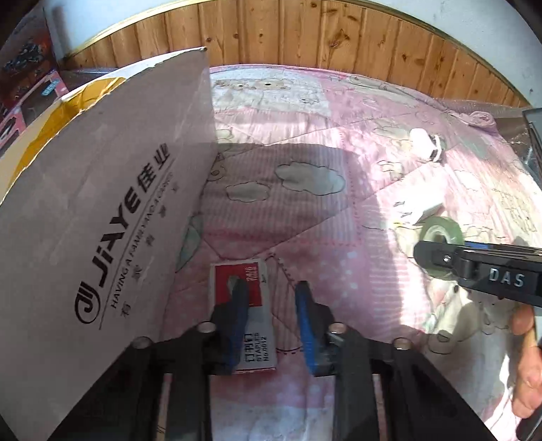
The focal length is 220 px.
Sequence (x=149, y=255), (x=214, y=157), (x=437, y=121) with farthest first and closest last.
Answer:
(x=437, y=121) → (x=214, y=157) → (x=149, y=255)

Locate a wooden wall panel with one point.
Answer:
[307,28]

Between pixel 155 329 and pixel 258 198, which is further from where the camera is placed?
pixel 258 198

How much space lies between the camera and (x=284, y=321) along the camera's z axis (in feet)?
0.42

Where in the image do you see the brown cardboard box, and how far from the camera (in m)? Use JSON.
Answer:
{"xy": [94, 219], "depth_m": 0.065}

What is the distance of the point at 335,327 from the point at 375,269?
91 millimetres

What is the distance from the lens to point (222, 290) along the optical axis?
4.94 inches

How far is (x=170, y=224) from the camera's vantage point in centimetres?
13.4

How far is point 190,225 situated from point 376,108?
1.226 feet

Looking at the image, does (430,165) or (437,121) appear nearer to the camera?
(430,165)

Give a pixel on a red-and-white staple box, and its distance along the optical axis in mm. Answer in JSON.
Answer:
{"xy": [259, 338], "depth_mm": 109}

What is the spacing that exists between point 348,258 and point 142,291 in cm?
14.1

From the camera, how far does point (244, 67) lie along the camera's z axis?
423 mm

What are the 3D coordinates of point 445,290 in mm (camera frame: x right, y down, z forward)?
(147, 57, 132)

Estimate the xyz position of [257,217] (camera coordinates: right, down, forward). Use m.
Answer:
(-0.011, -0.003, 0.179)

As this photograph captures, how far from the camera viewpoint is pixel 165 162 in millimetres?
118

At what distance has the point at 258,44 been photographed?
1.277 feet

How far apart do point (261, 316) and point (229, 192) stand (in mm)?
117

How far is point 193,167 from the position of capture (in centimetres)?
16.5

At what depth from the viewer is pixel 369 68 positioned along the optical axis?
40.3 centimetres
